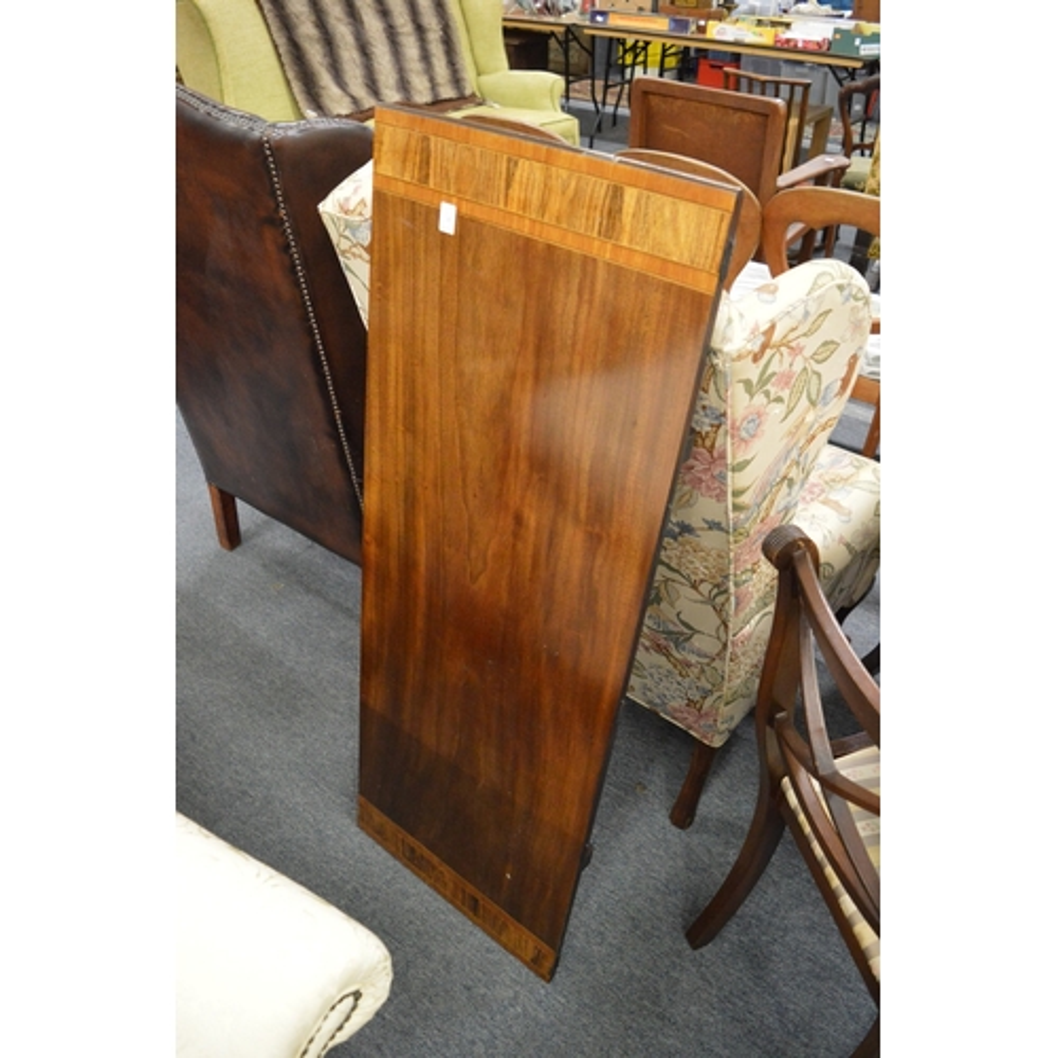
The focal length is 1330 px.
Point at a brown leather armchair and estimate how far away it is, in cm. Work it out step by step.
Location: (269, 318)
Opposite edges: (240, 111), (303, 534)
Size in the image = sqrt((303 - 240)^2 + (534 - 111)^2) = 428 px
Actual size: about 84.3 cm
Depth = focal length * actual size / size in the image = 1330 * 84.3 / 428 = 262.0 cm
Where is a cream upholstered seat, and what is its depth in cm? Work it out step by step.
Location: (758, 494)
Opposite edges: (673, 819), (826, 261)
Size in the image = sqrt((826 - 673)^2 + (819 - 261)^2) = 579 px
Actual size: about 95.3 cm
Depth = focal length * actual size / size in the image = 1330 * 95.3 / 579 = 218.9 cm
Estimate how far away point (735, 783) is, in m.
2.798
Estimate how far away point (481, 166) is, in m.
1.927
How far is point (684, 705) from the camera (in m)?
2.560
